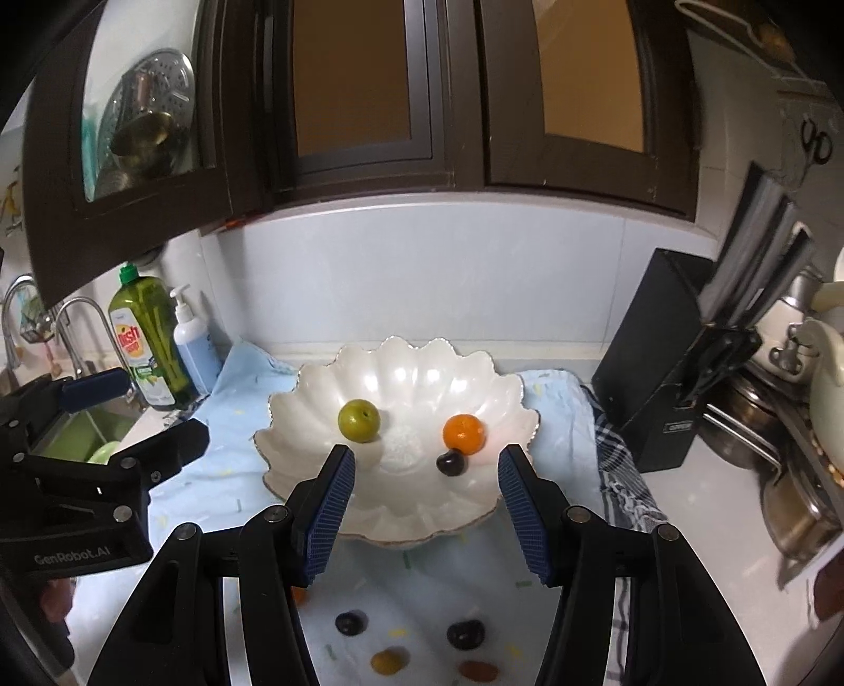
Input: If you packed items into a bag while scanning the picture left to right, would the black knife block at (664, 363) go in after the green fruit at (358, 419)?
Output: Yes
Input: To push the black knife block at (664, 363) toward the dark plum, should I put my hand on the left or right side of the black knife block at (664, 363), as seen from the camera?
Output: Right
